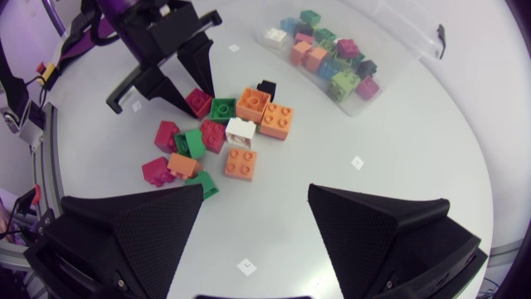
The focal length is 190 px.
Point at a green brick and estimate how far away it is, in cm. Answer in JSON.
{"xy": [224, 105], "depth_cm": 23.8}
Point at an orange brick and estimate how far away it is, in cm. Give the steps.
Location: (238, 167)
Endpoints: (226, 161), (254, 166)
Apparent span = √((254 − 226)² + (166 − 161)²) = 28 px
Real span ≈ 3.2 cm
Distance = focal length × real span / apparent span = 190 × 3.2 / 28 = 21.7 cm
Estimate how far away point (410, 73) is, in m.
0.333
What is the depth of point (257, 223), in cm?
20.1
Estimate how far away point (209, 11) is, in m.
0.381
